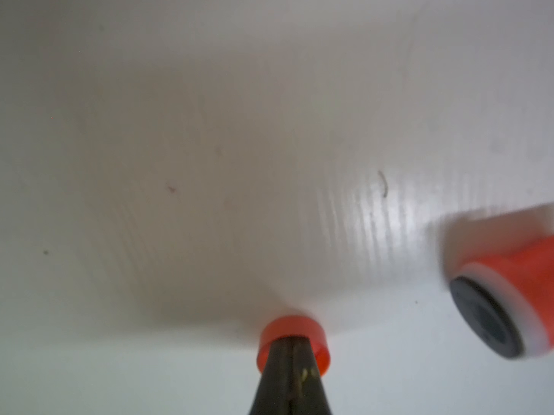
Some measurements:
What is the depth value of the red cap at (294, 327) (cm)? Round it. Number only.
9

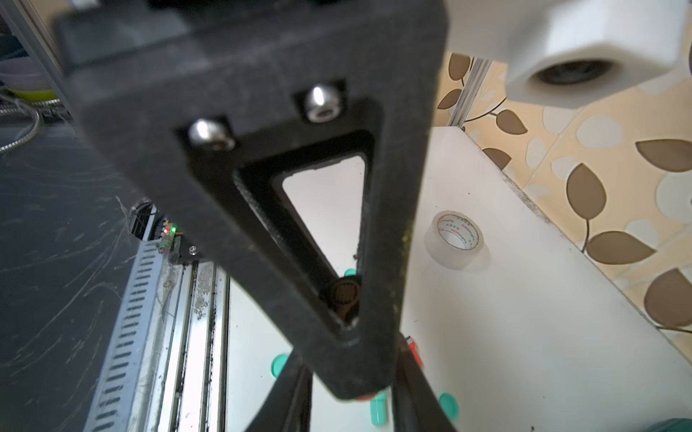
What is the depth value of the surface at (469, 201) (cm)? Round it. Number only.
58

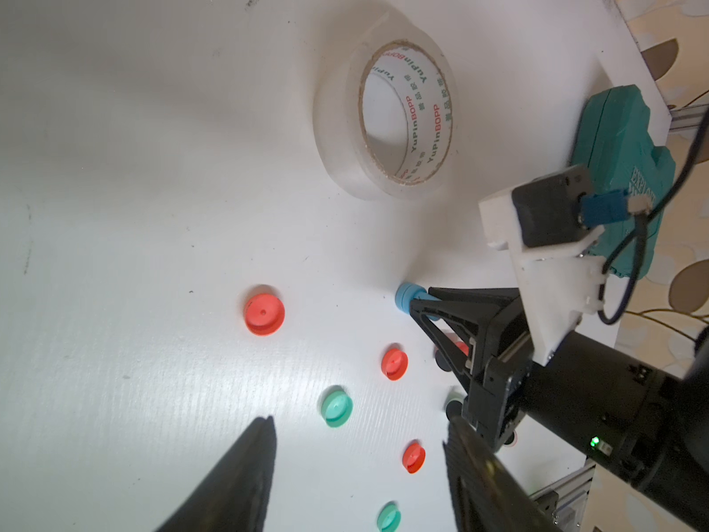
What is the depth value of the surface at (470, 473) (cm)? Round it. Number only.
7

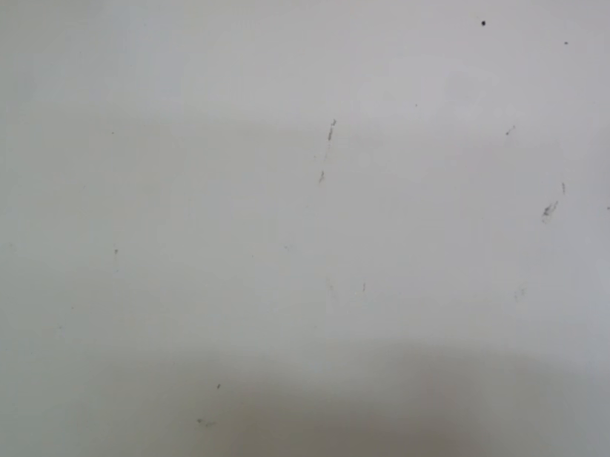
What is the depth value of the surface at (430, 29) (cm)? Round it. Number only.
25

